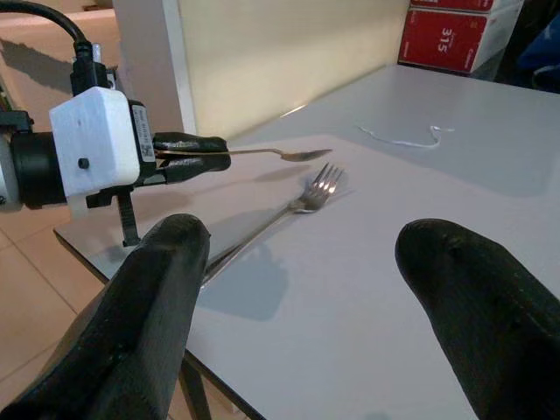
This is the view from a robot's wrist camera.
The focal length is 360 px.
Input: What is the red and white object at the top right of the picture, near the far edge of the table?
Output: A red and white box
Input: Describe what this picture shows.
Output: Two dark gripper fingers are in front of a white table with a metal fork lying on it, while another robot gripper on the left holds a metal utensil.
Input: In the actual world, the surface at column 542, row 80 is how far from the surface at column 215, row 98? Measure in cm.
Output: The vector from the surface at column 542, row 80 to the surface at column 215, row 98 has a length of 63.1 cm.
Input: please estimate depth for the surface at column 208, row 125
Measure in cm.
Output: The estimated depth of the surface at column 208, row 125 from the camera is 41.7 cm.
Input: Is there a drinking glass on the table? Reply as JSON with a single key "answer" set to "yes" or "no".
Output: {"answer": "no"}
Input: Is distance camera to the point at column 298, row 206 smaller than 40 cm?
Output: yes
